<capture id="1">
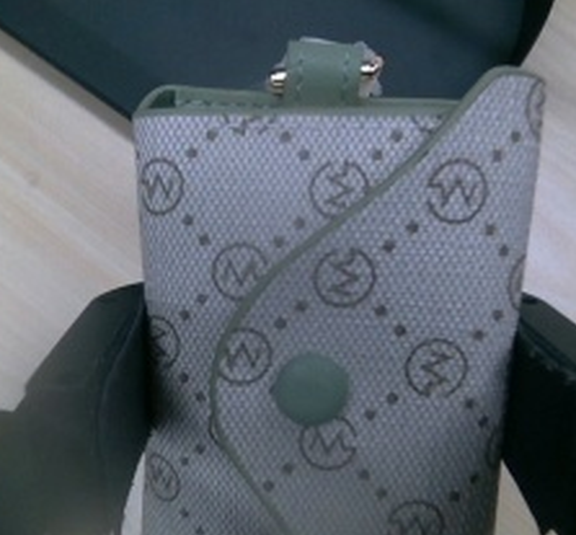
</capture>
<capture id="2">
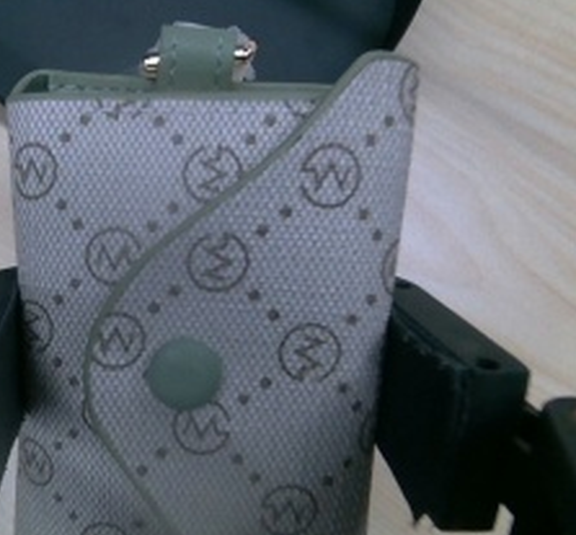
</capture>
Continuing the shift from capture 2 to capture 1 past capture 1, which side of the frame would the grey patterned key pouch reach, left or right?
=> right
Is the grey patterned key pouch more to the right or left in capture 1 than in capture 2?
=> right
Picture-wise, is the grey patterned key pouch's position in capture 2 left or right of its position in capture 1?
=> left
